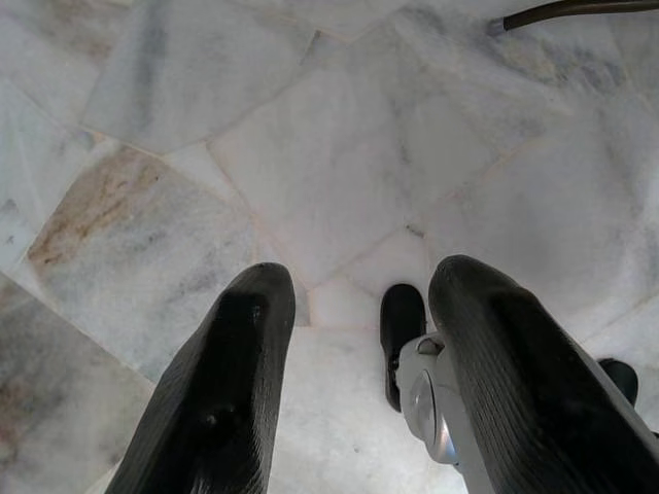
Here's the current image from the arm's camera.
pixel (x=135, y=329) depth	0.71m
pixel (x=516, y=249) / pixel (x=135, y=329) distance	0.65m
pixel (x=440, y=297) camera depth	0.10m
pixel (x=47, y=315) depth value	0.73m
